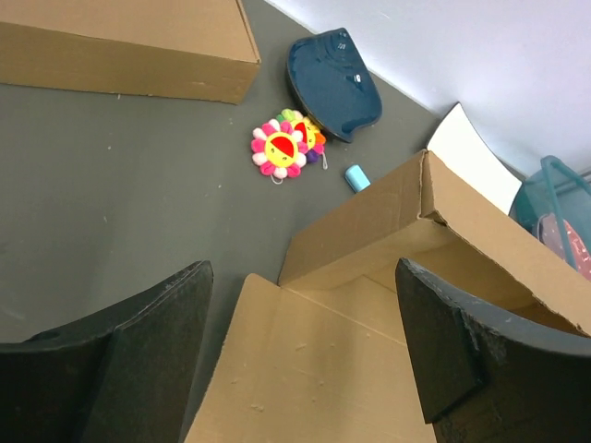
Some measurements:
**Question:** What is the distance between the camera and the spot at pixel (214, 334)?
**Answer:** Around 12.2 in.

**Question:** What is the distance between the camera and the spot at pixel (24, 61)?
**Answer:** Around 11.0 in.

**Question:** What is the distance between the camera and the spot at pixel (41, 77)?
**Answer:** Around 11.8 in.

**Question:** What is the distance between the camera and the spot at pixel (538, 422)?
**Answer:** Around 2.4 in.

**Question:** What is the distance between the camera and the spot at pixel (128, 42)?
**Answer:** Around 11.7 in.

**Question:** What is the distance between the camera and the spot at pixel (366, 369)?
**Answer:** Around 15.1 in.

